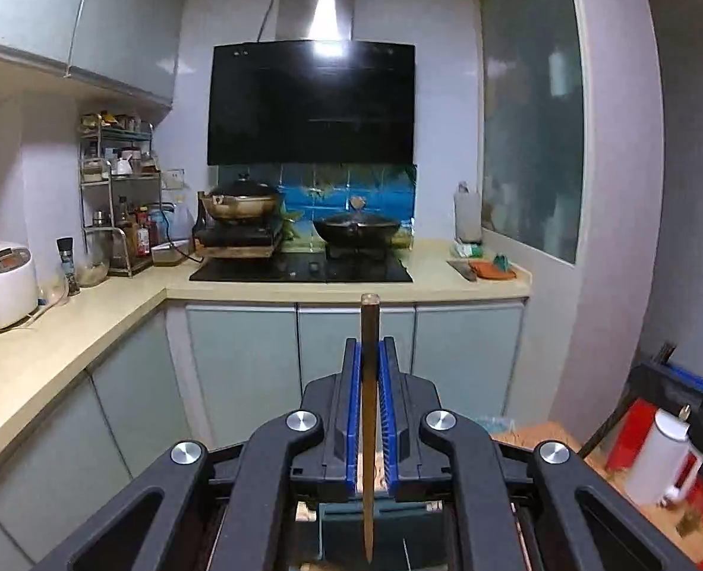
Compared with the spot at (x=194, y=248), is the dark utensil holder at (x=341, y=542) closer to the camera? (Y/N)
Y
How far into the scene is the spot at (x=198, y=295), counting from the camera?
108 cm
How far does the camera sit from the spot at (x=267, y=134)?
136 cm
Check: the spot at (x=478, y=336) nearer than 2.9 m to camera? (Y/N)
Y
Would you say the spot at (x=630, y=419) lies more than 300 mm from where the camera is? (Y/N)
Y
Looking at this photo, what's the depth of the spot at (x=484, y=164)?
150 cm
